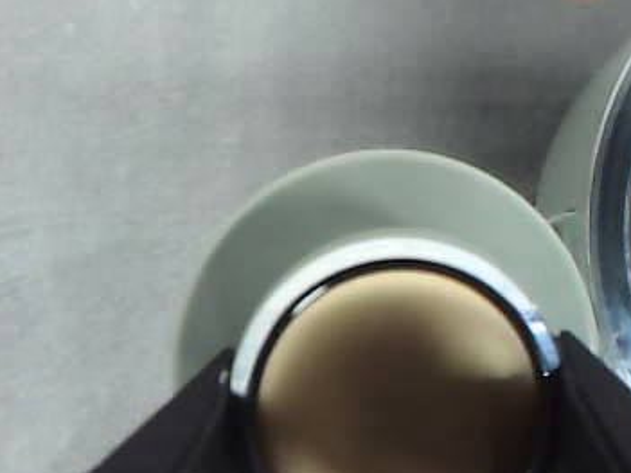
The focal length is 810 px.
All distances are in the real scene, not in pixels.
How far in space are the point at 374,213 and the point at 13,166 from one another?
0.370 m

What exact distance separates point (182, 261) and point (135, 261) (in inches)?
0.96

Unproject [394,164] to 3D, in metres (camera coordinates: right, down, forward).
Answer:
(0.013, -0.011, 0.130)

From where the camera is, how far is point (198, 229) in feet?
1.424

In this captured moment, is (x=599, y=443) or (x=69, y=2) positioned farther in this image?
(x=69, y=2)

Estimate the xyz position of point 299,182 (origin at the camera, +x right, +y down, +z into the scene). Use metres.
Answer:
(-0.003, -0.009, 0.133)

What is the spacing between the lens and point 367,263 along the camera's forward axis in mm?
113

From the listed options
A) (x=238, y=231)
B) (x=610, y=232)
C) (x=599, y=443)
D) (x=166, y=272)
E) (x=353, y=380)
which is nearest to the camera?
(x=599, y=443)

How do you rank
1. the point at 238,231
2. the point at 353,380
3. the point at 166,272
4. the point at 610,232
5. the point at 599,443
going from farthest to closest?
the point at 166,272, the point at 610,232, the point at 238,231, the point at 353,380, the point at 599,443

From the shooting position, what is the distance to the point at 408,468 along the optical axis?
0.111 metres

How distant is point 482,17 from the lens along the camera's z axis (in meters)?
0.417

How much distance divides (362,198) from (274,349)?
1.12 inches

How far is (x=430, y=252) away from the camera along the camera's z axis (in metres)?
0.113

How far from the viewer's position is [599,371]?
4.31 inches

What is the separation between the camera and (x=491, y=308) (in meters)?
0.110

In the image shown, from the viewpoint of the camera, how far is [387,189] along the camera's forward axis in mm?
127

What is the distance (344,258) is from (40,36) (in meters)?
0.394

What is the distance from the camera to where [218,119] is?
1.435 ft

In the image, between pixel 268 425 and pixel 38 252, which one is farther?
pixel 38 252

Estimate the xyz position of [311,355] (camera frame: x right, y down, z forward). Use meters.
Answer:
(0.000, 0.016, 0.112)

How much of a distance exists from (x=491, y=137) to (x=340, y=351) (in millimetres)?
318

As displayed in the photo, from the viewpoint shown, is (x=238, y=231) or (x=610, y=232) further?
(x=610, y=232)
